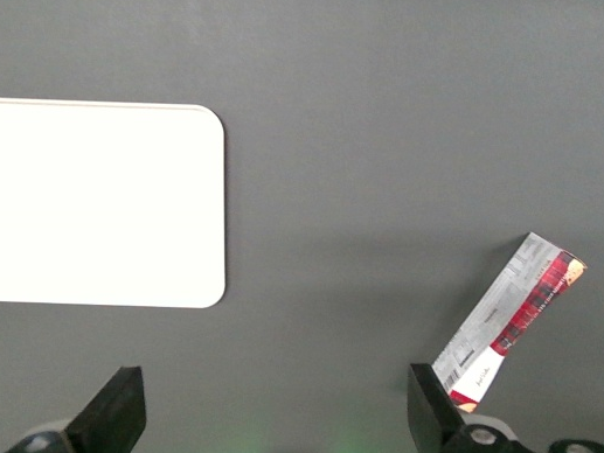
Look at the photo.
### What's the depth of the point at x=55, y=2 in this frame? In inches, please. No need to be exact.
20 inches

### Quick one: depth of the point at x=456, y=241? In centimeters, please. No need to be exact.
57 centimeters

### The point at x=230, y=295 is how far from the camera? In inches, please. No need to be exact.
23 inches

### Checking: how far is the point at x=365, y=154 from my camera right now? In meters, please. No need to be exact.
0.54 meters

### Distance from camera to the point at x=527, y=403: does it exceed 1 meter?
no

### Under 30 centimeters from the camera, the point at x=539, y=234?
no

